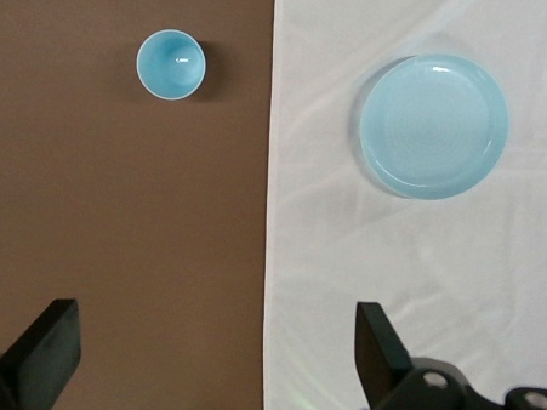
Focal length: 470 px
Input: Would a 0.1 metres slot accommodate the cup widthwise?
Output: Yes.
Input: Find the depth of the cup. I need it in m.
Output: 0.598
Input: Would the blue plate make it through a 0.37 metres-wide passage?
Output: Yes.
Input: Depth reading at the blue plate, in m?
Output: 0.601
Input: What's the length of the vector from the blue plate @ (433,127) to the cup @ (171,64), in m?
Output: 0.344
